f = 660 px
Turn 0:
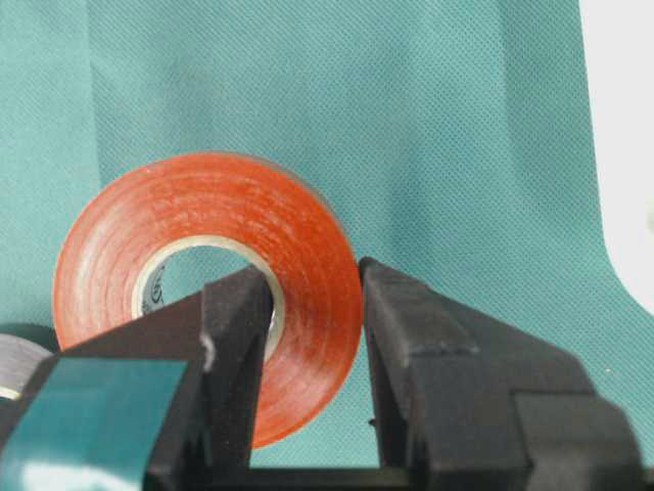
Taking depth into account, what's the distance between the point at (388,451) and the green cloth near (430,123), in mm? 128 mm.
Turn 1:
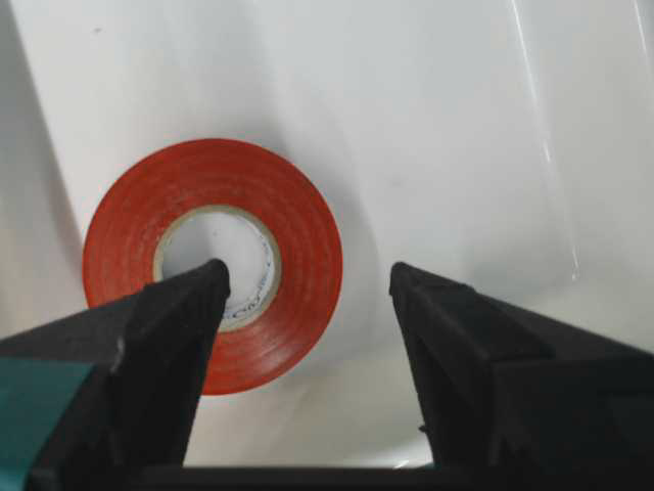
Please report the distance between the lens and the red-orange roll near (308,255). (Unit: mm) 198 mm.
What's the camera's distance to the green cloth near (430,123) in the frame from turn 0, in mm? 215 mm.
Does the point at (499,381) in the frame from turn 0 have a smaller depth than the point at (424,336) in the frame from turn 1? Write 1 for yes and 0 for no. 1
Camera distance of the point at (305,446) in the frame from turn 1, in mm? 218 mm.
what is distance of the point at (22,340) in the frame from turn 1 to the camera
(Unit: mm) 96 mm.
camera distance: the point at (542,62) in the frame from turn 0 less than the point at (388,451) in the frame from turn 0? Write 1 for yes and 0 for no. 0
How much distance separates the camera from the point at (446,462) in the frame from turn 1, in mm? 116 mm.
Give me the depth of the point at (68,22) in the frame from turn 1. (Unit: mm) 196 mm.
